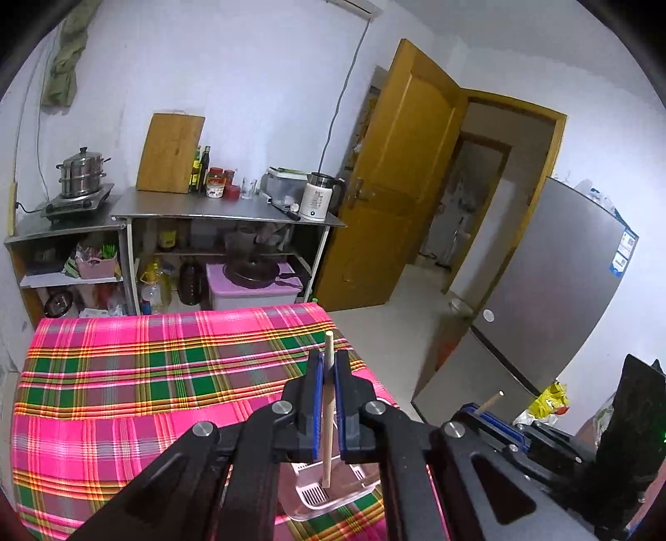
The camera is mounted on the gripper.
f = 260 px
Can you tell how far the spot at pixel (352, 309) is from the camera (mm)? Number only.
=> 2055
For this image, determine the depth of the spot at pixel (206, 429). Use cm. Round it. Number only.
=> 6
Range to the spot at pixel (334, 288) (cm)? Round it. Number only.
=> 178
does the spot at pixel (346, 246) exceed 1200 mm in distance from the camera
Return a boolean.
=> true
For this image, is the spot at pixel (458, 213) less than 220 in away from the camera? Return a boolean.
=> true
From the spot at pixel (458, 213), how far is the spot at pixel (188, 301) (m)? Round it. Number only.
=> 3.72
